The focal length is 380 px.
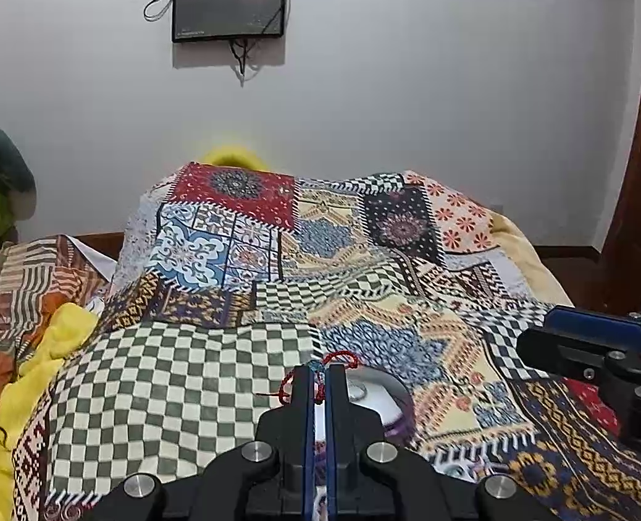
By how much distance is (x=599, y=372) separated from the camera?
10.5 centimetres

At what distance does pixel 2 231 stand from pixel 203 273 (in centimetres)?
135.8

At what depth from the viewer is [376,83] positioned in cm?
134.8

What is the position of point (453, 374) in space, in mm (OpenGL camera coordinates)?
(117, -99, -309)

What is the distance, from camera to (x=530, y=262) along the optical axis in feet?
2.170

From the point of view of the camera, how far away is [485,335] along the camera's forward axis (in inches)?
14.20

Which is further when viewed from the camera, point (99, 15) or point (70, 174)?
point (70, 174)

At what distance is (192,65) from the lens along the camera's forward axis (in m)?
1.209

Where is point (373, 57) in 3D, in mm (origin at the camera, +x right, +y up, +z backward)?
(199, 776, -1295)

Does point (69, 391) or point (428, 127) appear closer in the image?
point (69, 391)

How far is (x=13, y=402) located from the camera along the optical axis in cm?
30.8

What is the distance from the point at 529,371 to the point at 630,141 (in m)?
2.058

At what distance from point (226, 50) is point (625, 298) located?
222.3 cm

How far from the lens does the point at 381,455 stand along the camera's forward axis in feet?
0.248

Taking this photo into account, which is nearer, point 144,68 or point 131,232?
point 131,232

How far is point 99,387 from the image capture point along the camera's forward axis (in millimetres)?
277

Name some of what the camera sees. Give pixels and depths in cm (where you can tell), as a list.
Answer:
- red cord bracelet (339, 356)
- round purple bowl (404, 422): 24.0 cm

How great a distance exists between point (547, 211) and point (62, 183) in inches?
92.24
